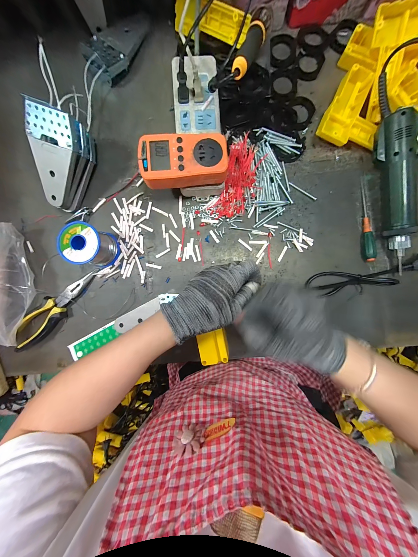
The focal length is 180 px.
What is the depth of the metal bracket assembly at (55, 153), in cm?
29.6
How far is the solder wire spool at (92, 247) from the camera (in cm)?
30.6
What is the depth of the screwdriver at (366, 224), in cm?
31.5
